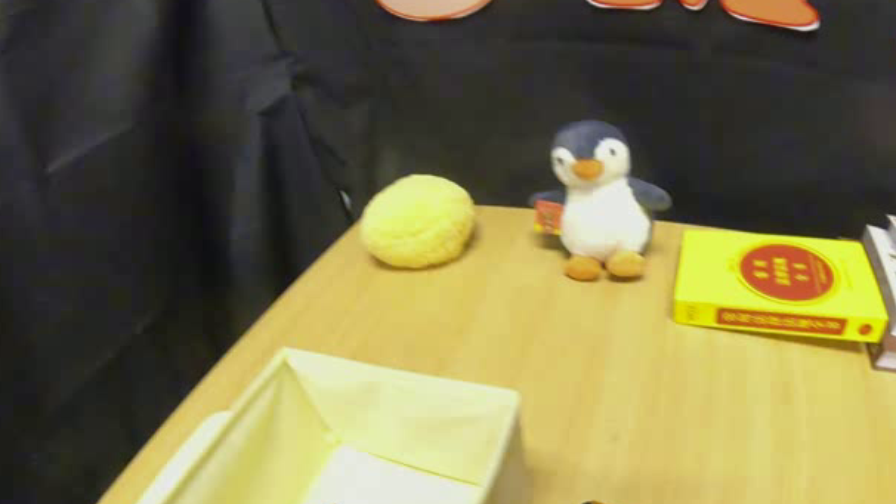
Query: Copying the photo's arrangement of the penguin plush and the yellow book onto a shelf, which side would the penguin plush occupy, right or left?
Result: left
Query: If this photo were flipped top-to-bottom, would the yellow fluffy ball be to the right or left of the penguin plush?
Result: left
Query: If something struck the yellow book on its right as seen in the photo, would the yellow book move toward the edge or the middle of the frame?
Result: the middle
